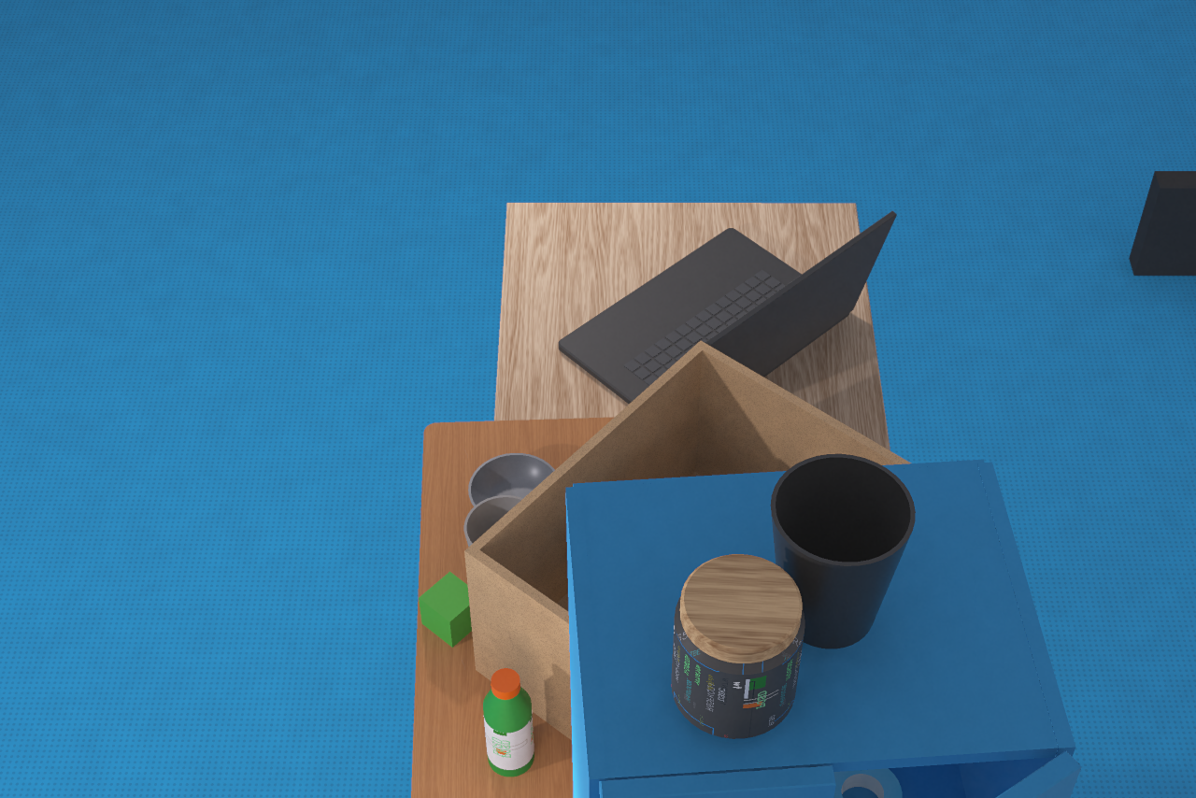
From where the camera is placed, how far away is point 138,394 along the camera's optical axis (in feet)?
11.555

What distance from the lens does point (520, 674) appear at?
1951mm

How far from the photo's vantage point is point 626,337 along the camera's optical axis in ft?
7.759

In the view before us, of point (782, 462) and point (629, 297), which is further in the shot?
point (629, 297)

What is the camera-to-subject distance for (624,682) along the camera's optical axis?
1153 mm

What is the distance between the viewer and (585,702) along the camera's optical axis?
1142 millimetres

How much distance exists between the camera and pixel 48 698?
3048 millimetres

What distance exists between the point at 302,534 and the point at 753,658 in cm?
231.8

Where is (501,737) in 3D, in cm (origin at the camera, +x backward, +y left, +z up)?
(-187.6, 10.1, -35.5)

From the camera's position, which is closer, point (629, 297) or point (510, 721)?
point (510, 721)

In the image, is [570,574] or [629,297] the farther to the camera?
[629,297]

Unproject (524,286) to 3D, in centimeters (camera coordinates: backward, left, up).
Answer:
(-245.0, 10.0, 15.4)

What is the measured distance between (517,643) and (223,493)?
156.8cm

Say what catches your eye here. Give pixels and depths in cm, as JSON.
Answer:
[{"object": "bottle", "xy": [508, 725], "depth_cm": 185.8}, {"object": "cube", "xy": [447, 609], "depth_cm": 202.2}]

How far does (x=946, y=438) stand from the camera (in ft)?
11.281

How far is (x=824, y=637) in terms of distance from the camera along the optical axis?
3.800 feet

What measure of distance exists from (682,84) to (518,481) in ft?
7.105

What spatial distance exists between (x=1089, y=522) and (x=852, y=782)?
2.060 metres
